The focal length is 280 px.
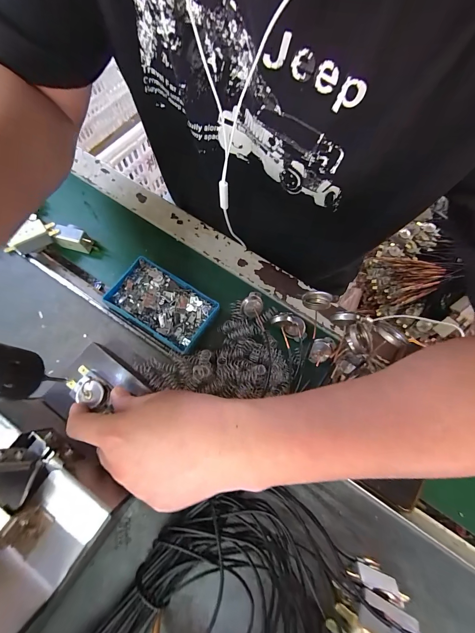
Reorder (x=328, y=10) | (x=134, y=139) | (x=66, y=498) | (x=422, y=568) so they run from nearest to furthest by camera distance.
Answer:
(x=328, y=10), (x=66, y=498), (x=422, y=568), (x=134, y=139)

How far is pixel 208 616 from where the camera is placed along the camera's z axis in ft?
0.783

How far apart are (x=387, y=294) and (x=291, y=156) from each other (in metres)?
0.487

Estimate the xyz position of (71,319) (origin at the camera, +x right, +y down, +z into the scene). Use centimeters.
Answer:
(-18.0, 0.3, 30.5)

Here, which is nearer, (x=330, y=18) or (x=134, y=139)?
(x=330, y=18)

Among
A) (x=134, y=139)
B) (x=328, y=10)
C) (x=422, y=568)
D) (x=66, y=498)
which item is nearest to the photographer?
(x=328, y=10)

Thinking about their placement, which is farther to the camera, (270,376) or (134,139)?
(134,139)

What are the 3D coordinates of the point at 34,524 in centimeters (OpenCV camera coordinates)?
(-13.1, 13.5, 18.3)

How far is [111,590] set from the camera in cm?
24.3

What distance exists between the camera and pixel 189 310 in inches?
13.07

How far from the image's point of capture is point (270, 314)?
0.333 metres

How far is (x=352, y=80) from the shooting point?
172 millimetres

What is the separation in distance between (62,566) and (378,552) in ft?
0.836

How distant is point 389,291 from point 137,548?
61.0cm

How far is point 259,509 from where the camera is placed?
0.232 meters

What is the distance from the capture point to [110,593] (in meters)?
0.242

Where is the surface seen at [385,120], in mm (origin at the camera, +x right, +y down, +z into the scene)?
(93, -124, 178)

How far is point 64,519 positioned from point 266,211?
33.7cm

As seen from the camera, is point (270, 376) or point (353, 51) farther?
point (270, 376)

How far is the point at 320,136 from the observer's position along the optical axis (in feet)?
0.678

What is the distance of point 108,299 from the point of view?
0.319 m

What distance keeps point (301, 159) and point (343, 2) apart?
90 millimetres

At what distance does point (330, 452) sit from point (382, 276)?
1.901 feet
